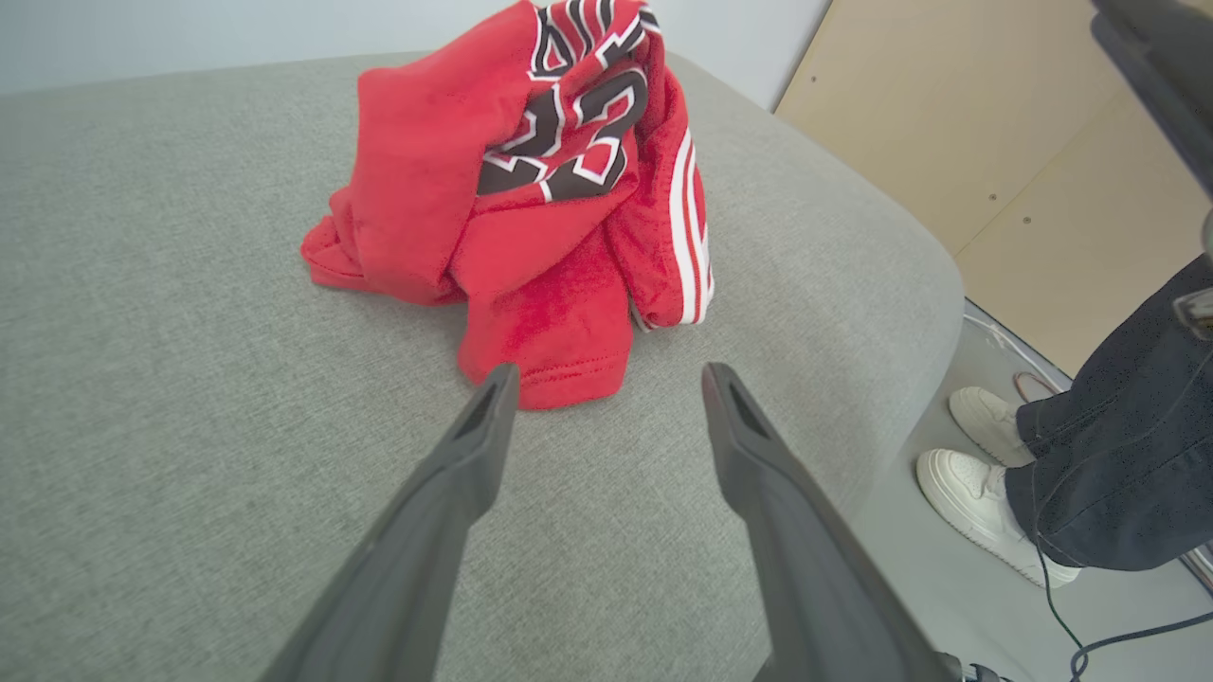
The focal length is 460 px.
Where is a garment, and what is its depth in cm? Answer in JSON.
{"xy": [519, 202], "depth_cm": 18.2}
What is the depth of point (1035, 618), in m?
0.546
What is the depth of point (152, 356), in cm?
16.2
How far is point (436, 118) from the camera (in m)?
0.161
